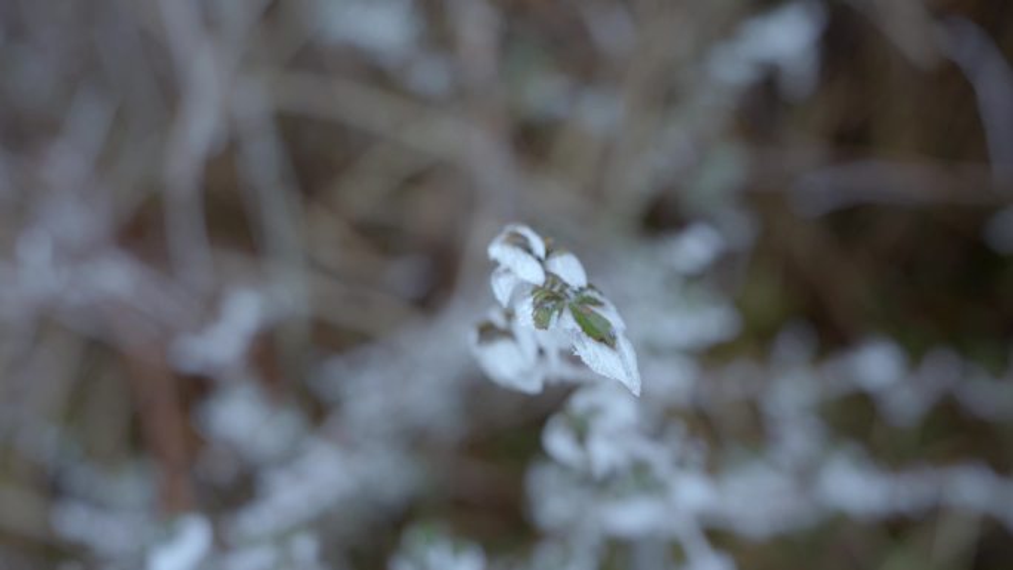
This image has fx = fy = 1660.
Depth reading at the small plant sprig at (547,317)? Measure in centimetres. 30.5 centimeters
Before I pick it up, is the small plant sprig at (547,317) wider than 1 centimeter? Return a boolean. True
